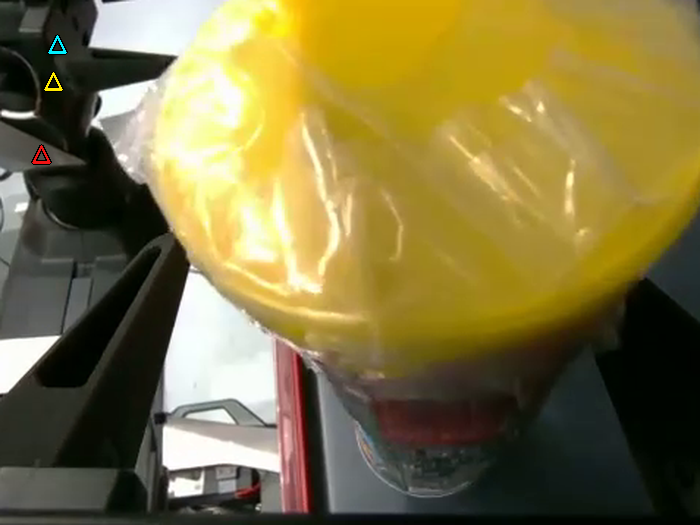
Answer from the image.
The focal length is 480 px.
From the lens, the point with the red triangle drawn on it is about 382 mm away.
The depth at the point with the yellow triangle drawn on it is 328 mm.
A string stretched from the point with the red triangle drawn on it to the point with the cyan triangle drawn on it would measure 106 mm.
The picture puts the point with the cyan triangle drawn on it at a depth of 313 mm.
